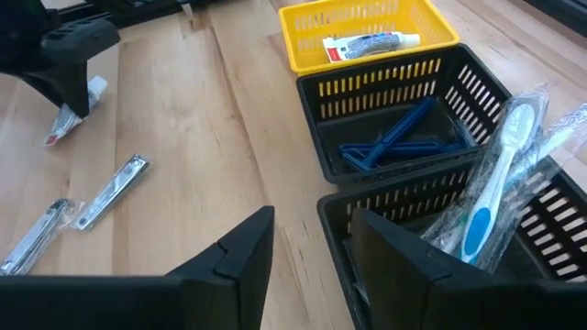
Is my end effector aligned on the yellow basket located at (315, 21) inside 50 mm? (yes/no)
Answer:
No
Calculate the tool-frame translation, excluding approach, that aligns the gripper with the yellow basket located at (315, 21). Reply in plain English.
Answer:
The alignment correction needed for the yellow basket located at (315, 21) in gripper coordinates is 16 mm to the right and 92 mm up.
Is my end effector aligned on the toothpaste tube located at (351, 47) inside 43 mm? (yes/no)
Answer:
No
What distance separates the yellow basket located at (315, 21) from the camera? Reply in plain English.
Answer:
Measured from the camera, the yellow basket located at (315, 21) is 336 mm away.
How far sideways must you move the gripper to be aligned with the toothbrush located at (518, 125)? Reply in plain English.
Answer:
With respect to the gripper tips, the lateral displacement of the toothbrush located at (518, 125) is 130 mm to the right.
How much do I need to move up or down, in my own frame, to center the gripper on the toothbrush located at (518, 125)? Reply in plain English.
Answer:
On the wrist cam picture, the toothbrush located at (518, 125) is away from where the fingers aim, vertically, by 16 mm up.
